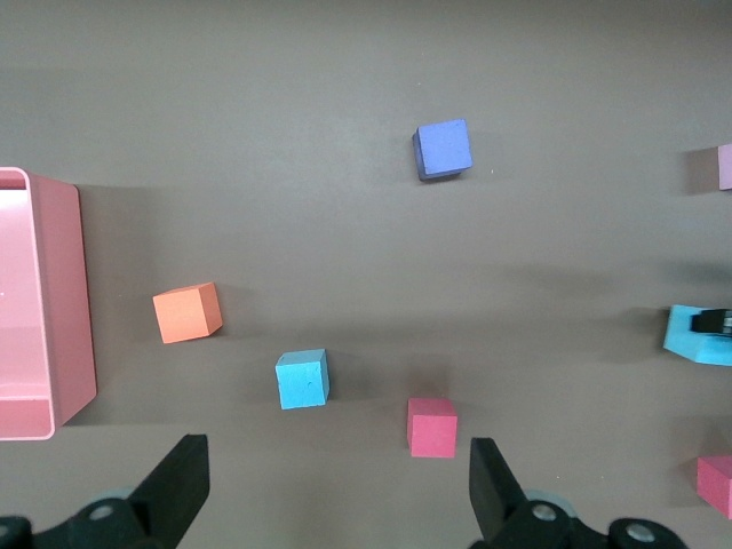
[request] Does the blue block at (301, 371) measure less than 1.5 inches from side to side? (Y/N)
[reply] N
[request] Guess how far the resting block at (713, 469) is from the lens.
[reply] 25.1 inches
